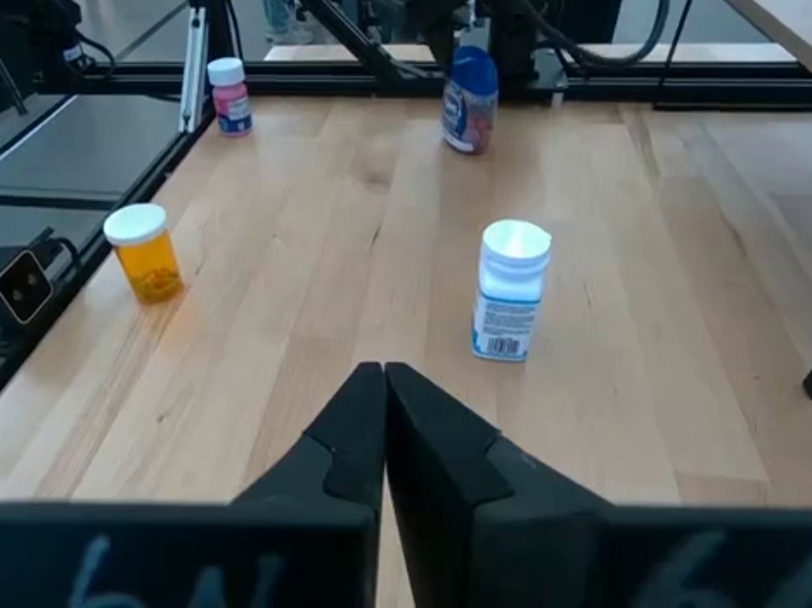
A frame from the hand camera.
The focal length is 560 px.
To nest the round white bottle cap located at (134, 226) onto the blue bottle located at (473, 78), which horizontal direction must the round white bottle cap located at (134, 226) move as the camera sees it: left or right?
=> Right
Suppose a detector swapped the horizontal pixel positions of the round white bottle cap located at (134, 226) and the blue bottle located at (473, 78), with x growing rightward. Would the x-value it gives the blue bottle located at (473, 78) be too large or too small?
=> Too small
Measuring in pixels up from the bottom edge of the photo, is the pink bottle located at (225, 68) at a lesser height than the round white bottle cap located at (134, 226)?
=> No
Starting from the centre of the picture, which direction leads away from the pink bottle located at (225, 68), right or left?
=> Right
If the robot was trying to centre the pink bottle located at (225, 68), did its aim overshoot to the right?
=> Yes
